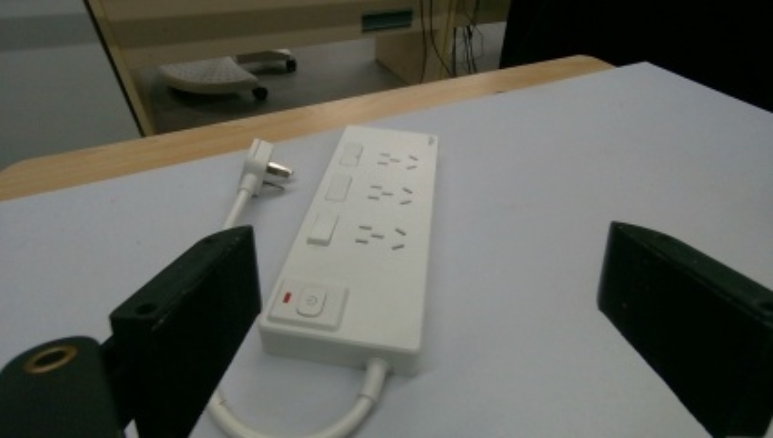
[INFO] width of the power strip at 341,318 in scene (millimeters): 83
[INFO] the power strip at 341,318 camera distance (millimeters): 210
